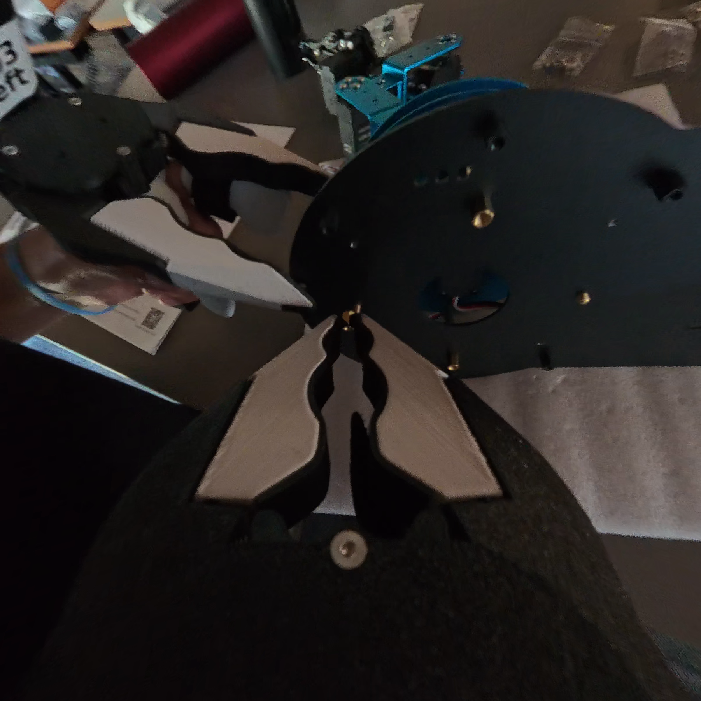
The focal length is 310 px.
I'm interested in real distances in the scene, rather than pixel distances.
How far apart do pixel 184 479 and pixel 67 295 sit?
220 millimetres

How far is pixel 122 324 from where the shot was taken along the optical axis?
32.0cm

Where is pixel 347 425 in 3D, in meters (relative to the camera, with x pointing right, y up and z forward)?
(-0.002, -0.053, 0.219)

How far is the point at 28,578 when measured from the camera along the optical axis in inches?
4.15

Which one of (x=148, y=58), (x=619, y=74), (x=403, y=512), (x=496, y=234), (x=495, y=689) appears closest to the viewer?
(x=495, y=689)

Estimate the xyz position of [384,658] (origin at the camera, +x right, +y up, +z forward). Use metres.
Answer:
(0.004, -0.040, 0.041)

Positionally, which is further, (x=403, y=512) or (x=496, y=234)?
(x=496, y=234)

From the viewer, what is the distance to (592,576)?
5.2cm

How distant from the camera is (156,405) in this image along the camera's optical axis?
0.240 m

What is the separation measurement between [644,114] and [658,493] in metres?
0.179

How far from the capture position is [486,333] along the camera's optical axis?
165 millimetres

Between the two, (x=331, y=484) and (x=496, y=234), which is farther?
(x=331, y=484)

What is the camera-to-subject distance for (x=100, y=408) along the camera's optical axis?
159 mm

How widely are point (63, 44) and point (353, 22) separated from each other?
2552 millimetres

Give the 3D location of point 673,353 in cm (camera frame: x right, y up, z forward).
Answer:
(17.2, -0.1, 16.6)

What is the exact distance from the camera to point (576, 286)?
13.2cm

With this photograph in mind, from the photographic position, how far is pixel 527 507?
61mm

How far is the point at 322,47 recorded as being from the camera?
0.313 metres

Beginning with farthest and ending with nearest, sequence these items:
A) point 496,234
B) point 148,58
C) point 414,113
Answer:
point 148,58, point 414,113, point 496,234

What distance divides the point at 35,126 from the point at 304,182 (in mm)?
125

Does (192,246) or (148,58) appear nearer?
(192,246)

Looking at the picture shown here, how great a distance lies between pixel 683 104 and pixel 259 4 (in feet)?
1.300

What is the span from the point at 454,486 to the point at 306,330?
20.4cm
